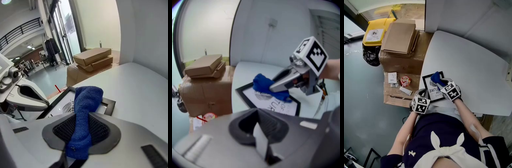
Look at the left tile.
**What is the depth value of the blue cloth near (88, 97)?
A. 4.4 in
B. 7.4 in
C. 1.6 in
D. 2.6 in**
A. 4.4 in

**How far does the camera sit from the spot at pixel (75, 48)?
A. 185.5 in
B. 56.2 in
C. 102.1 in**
B. 56.2 in

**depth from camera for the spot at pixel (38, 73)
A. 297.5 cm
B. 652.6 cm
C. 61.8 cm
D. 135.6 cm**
A. 297.5 cm

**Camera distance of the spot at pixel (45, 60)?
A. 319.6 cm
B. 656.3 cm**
A. 319.6 cm

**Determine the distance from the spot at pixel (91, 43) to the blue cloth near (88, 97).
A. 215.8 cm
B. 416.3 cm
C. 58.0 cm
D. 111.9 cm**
D. 111.9 cm

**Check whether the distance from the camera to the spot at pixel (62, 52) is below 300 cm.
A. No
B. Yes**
B. Yes

